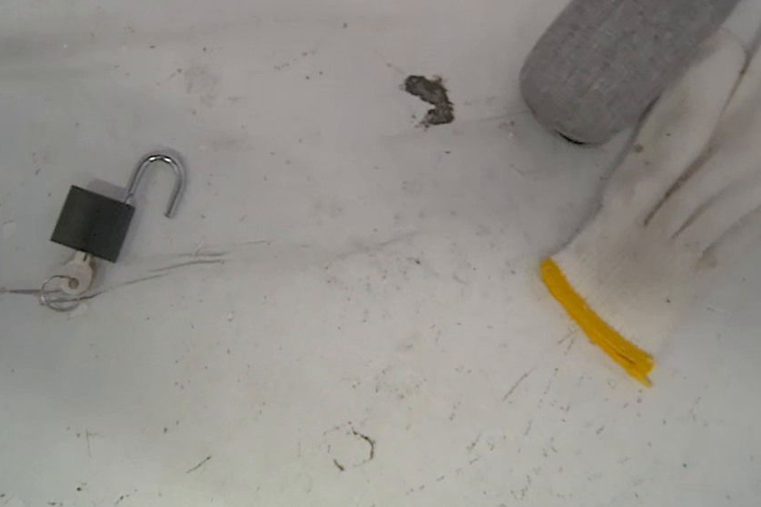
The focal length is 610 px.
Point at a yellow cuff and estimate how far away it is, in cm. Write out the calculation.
Location: (600, 332)
Opposite edges: (540, 269), (648, 374)
Span in the image = sqrt((648 - 540)**2 + (374 - 269)**2) = 151 px
Actual span ~ 6.7 cm
Distance from the camera = focal length * actual span / span in the image = 610 * 6.7 / 151 = 27.1 cm
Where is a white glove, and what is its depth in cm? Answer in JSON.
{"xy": [745, 129], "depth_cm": 29.1}
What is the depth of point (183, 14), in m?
0.33
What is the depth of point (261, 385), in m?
0.29
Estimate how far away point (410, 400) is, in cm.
29.2
